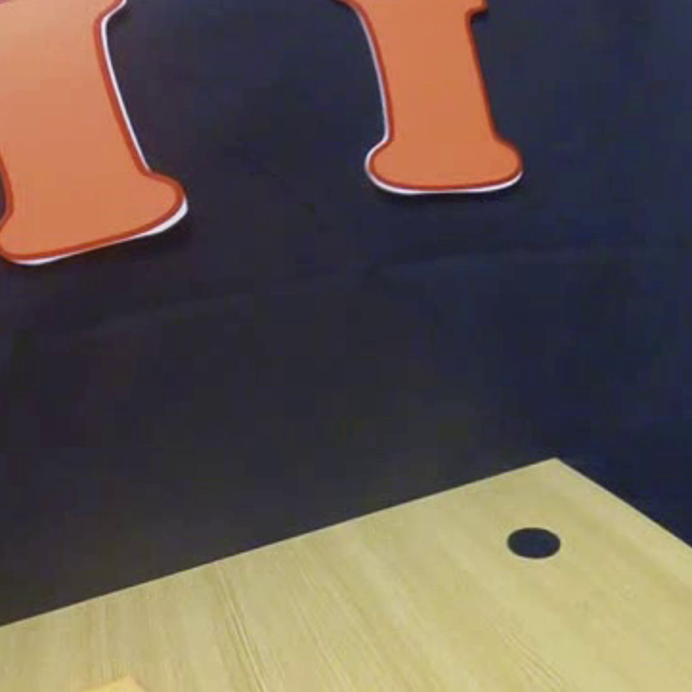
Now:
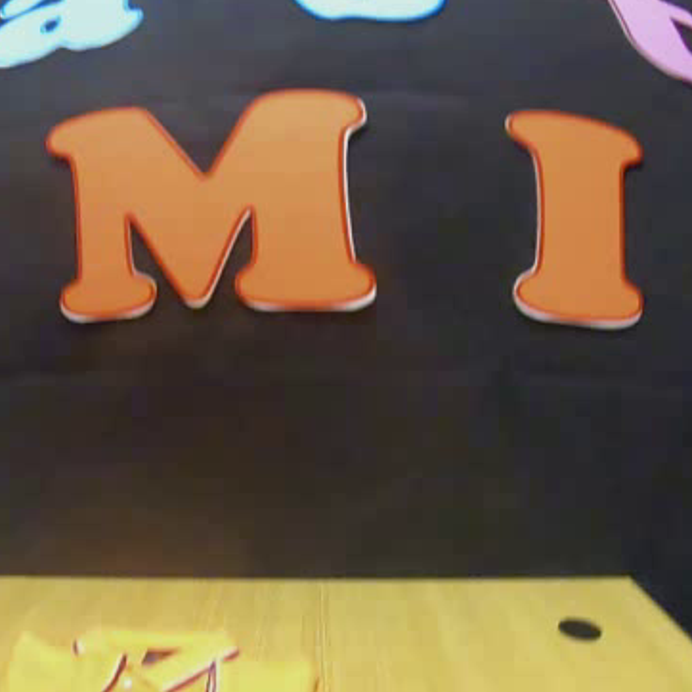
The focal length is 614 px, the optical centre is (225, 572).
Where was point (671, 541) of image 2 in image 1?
[603, 418]
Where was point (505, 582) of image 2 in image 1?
[425, 501]
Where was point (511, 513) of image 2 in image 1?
[417, 432]
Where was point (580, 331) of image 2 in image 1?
[455, 200]
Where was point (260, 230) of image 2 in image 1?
[9, 166]
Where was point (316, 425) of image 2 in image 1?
[153, 391]
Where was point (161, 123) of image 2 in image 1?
out of view
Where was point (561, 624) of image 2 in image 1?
[509, 540]
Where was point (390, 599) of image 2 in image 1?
[311, 571]
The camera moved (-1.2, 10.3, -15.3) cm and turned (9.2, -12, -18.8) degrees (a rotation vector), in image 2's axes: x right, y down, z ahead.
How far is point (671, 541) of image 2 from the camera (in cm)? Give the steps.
In image 1: (603, 418)
Lens distortion: too large to triangulate
Estimated depth ≈ 67.3 cm
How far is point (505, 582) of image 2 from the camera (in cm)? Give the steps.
In image 1: (425, 501)
Lens distortion: too large to triangulate
Estimated depth ≈ 74.4 cm
